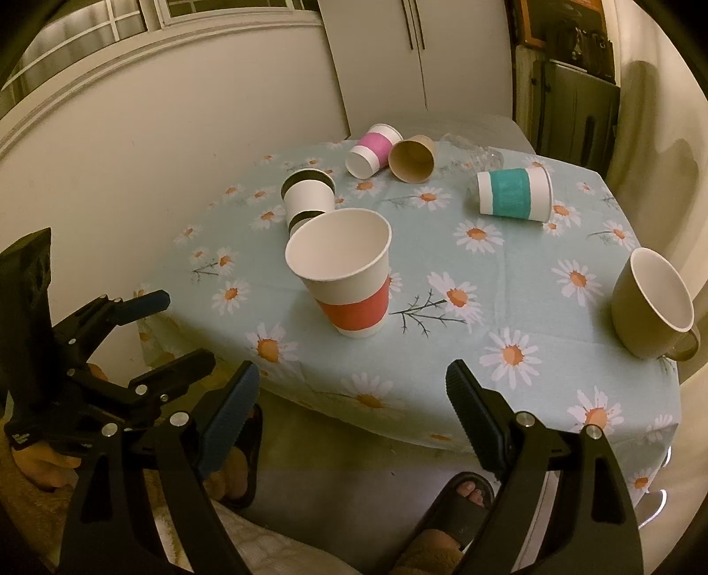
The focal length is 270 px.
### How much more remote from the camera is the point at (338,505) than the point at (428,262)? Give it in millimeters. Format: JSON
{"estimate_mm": 180}

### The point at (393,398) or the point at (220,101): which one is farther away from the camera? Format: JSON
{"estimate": "point at (220,101)"}

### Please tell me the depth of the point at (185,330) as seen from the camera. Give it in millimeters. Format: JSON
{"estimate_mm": 316}

